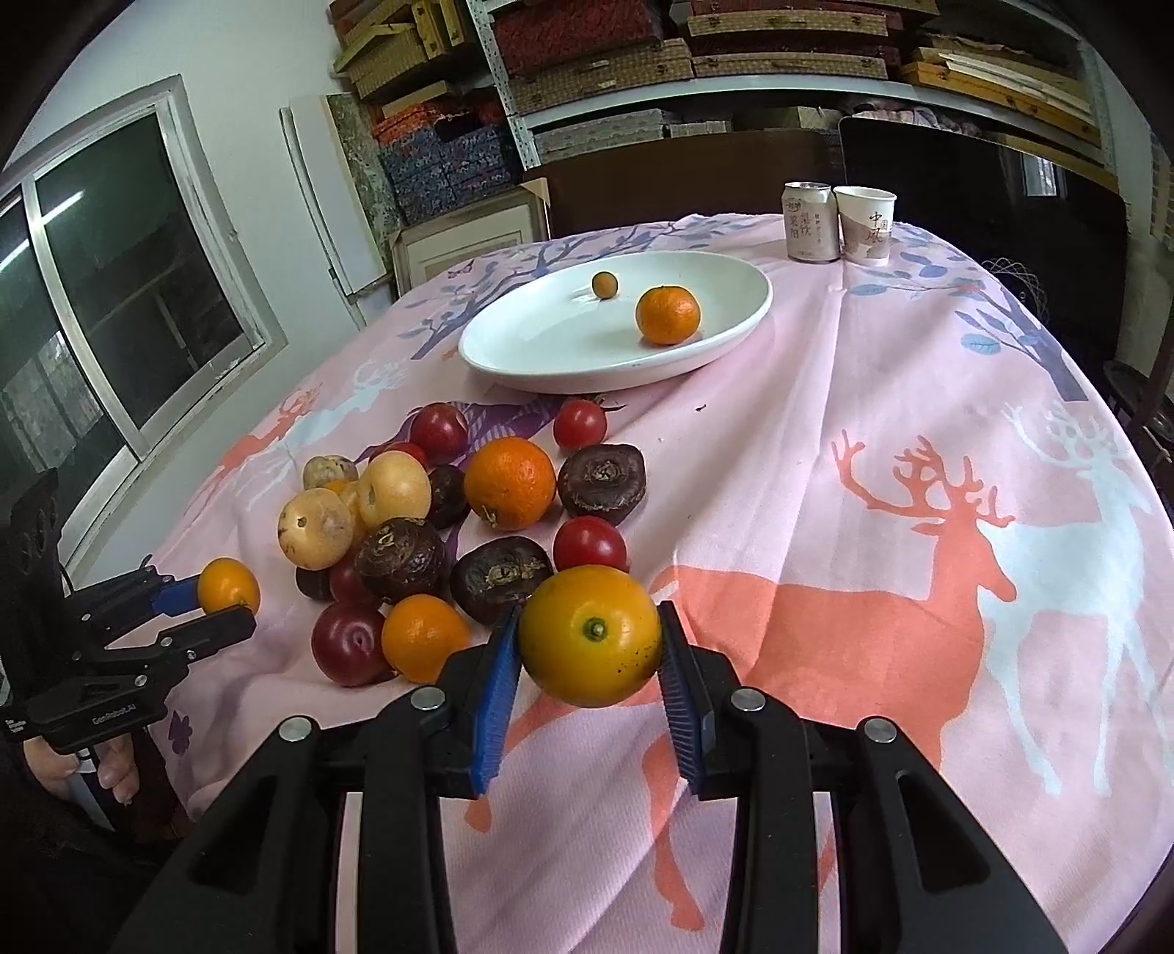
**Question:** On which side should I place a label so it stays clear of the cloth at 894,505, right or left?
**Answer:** left

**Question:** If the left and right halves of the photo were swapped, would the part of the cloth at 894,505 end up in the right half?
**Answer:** no

